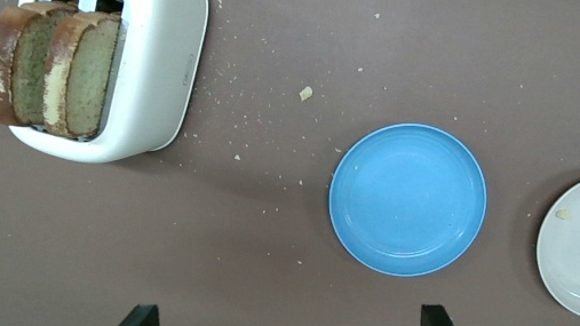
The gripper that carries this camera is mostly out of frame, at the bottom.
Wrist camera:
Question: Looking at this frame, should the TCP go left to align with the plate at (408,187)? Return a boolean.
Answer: False

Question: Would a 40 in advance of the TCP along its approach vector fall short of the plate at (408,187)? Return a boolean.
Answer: False

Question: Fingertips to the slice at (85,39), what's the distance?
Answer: 0.299 m.

